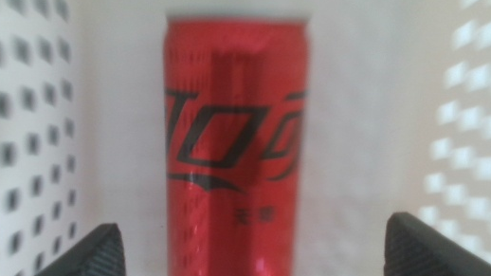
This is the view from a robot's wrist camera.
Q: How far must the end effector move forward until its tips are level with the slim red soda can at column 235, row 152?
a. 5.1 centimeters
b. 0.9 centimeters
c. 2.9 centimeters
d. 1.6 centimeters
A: a
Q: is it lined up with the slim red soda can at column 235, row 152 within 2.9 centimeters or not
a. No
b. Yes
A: b
